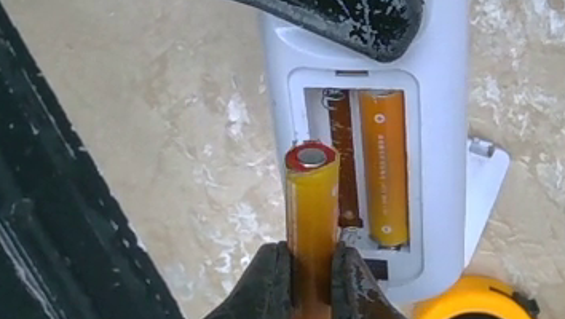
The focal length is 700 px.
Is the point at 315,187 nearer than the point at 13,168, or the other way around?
the point at 315,187

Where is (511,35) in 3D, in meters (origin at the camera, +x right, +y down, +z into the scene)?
(0.094, -0.051, 0.277)

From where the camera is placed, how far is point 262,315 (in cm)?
9.8

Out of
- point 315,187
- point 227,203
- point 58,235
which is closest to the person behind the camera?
point 315,187

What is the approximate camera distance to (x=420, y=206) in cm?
15.6

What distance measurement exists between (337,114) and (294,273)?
0.04 metres

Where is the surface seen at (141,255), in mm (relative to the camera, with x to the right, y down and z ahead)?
(-67, 46, 337)

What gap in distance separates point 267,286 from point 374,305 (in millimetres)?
18

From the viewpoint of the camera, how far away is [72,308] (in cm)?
35.2

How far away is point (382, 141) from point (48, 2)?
0.22 m

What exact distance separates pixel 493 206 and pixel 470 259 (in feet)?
0.09

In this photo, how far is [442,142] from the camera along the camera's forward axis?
146mm

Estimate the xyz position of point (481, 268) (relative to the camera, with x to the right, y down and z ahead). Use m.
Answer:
(0.089, 0.049, 0.306)

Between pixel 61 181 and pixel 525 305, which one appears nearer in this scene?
pixel 525 305

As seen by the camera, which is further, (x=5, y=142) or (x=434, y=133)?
(x=5, y=142)

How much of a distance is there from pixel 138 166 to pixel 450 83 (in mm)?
212

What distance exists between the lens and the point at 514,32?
0.906 feet

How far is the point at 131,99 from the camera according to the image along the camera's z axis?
1.037 ft

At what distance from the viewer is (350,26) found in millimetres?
124

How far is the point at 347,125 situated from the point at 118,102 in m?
0.19

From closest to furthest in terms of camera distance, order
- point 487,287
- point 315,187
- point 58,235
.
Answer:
point 315,187, point 487,287, point 58,235

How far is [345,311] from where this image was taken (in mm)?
100

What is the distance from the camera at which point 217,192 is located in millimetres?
320
